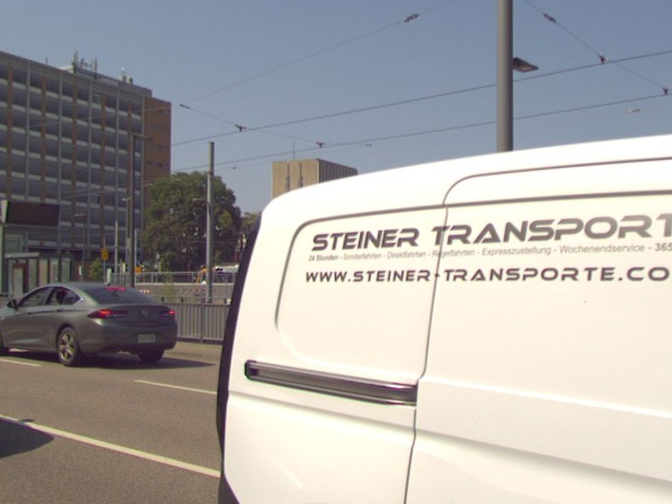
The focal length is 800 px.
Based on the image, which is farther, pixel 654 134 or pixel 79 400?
pixel 79 400

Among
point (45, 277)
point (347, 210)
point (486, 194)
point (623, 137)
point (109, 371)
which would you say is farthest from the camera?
point (45, 277)

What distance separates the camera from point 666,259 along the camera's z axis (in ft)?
5.87

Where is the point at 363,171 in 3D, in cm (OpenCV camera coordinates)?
(9, -26, 263)

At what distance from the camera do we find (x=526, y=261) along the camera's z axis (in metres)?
2.03

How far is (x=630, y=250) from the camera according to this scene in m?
1.86

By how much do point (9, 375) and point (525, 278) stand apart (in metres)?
12.1

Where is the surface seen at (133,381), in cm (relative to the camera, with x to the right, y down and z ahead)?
(-305, 189, 1196)

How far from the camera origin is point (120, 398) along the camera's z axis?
9962 millimetres

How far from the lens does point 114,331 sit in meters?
12.7

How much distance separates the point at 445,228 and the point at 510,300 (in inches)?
12.0

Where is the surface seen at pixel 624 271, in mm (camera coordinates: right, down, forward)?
(641, 41, 1767)

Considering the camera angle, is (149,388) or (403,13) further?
(149,388)

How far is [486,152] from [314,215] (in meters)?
0.63

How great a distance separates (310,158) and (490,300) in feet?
3.07

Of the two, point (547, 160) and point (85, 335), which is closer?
point (547, 160)

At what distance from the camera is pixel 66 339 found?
1359 centimetres

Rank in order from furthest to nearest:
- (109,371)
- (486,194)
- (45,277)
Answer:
(45,277)
(109,371)
(486,194)

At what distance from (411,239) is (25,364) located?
1358 cm

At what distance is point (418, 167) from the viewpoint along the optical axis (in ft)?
7.72

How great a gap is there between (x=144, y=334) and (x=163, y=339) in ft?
1.11

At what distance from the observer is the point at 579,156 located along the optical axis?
1977 mm

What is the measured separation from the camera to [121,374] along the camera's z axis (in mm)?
13160
